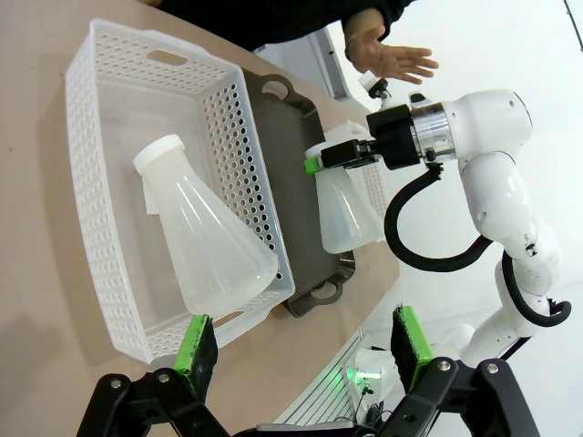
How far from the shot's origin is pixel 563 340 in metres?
1.277

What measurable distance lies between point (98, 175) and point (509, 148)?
0.463 metres

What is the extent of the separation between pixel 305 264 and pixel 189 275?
304mm

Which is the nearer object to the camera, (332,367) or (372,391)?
(332,367)

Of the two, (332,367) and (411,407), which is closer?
(411,407)

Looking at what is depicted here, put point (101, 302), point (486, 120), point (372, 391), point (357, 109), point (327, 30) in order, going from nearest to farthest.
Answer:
1. point (101, 302)
2. point (486, 120)
3. point (372, 391)
4. point (327, 30)
5. point (357, 109)

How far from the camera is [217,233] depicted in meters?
0.288

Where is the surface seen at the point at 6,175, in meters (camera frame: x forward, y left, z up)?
(0.193, 0.229, 0.039)

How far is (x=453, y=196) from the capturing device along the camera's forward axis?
1.586 meters

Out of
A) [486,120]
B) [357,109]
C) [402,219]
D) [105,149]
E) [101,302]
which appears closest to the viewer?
[101,302]

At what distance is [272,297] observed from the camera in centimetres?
36.1

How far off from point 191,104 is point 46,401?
0.375 meters

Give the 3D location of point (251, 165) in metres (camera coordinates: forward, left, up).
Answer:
(0.387, 0.047, 0.069)

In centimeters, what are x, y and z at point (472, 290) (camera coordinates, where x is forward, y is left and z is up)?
(158.7, -98.6, -37.0)

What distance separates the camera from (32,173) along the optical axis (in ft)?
0.701

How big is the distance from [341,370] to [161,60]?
0.914m

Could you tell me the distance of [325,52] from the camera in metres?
1.110

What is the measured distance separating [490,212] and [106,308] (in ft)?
1.415

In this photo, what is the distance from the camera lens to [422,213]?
5.526 feet

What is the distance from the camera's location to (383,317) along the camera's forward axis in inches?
73.44

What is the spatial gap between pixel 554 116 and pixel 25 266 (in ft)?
6.393

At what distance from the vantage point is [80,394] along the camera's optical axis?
0.684ft

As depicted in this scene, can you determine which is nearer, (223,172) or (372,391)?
(223,172)
